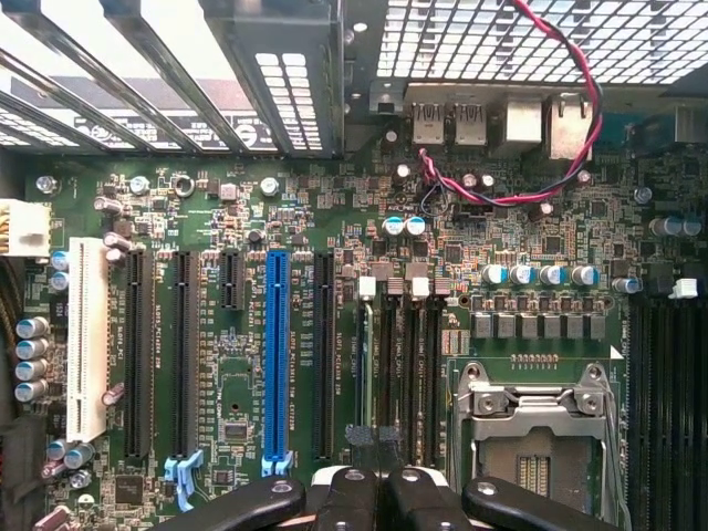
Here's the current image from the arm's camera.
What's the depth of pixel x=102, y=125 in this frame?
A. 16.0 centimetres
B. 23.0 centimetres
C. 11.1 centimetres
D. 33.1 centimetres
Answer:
A.
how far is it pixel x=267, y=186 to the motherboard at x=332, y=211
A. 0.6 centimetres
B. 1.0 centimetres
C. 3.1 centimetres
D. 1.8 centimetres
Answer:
C.
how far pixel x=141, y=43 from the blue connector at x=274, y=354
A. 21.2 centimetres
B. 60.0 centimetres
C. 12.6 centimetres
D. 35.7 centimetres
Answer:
C.
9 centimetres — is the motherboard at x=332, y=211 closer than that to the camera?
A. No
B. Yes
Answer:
A.
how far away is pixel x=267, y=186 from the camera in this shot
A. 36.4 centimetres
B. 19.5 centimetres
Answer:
B.
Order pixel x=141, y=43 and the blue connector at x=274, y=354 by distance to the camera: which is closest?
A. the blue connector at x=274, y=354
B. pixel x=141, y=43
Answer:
B.
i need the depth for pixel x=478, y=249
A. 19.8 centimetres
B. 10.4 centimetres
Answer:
A.
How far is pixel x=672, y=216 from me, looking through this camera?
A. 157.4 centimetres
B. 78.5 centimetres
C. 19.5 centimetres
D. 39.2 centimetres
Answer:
C.
